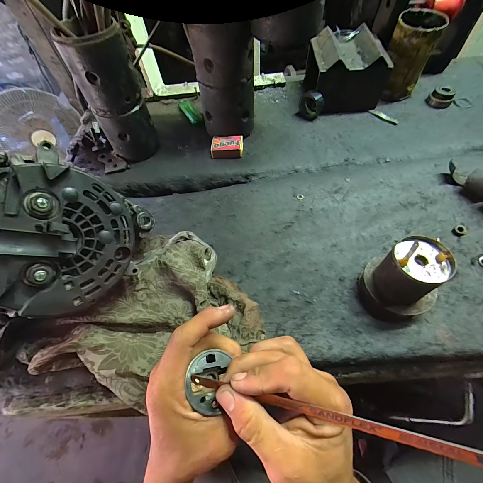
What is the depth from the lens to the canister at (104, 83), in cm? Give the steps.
Edges: (87, 35), (133, 162)
Real size across the line of sight ≈ 20.6 cm
Size in pixels = √((133 - 87)² + (162 - 35)²) = 135 px
Focal length ≈ 250 px
Depth = focal length · real size / size in pixels = 250 · 20.6 / 135 = 38.1 cm
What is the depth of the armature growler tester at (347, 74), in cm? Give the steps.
Edges: (305, 68), (392, 67)
Real size across the line of sight ≈ 16.1 cm
Size in pixels = √((392 - 305)² + (68 - 67)²) = 87 px
Depth = focal length · real size / size in pixels = 250 · 16.1 / 87 = 46.3 cm
